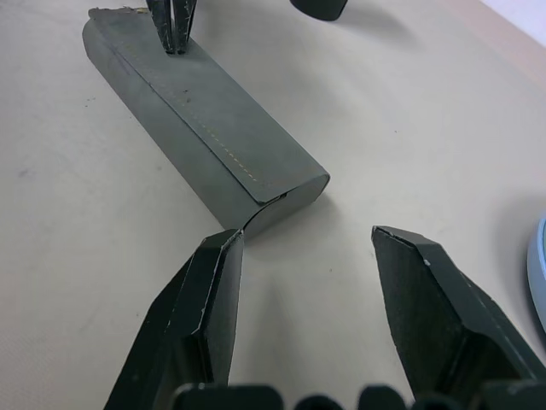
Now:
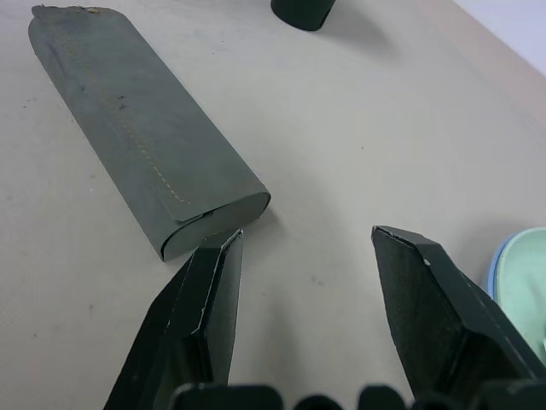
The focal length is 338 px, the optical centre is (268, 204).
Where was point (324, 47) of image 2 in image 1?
[345, 36]
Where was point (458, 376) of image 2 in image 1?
on the gripper
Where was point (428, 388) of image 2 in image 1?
on the gripper
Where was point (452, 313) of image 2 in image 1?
on the gripper
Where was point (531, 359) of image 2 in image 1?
on the gripper
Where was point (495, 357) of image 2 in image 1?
on the gripper
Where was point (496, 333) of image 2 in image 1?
on the gripper
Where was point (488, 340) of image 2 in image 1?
on the gripper
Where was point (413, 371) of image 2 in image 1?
on the gripper
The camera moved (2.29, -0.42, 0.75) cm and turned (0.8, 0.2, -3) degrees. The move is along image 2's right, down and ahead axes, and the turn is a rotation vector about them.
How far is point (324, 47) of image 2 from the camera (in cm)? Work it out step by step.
Same point in image 1: (345, 36)
Lens distortion: small
Corrected for the turn = (345, 36) rotated by (-0.8, -0.2, 3) degrees = (352, 46)
Parallax in x = 352 - 324 = 28 px
Pixels from centre = 352 - 268 = 84 px
Depth = (focal length * move right - pixels from centre * move ahead) / parallax = (338 * 2.29 - 84 * 0.75) / 28 = (774.02 - 63) / 28 = 711.02 / 28 = 25.4 cm
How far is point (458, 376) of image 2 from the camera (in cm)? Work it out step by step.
Same point in image 1: it moves with the camera, so can't triangulate
Estimated depth: about 6.0 cm
